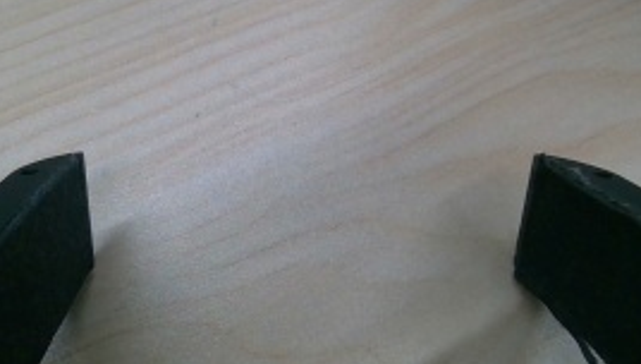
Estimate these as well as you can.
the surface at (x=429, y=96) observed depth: 0.122 meters.
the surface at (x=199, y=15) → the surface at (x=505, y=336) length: 0.098 meters.
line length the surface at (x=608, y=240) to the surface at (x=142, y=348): 0.076 meters.
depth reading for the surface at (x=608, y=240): 0.070 meters.
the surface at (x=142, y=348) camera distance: 0.094 meters.
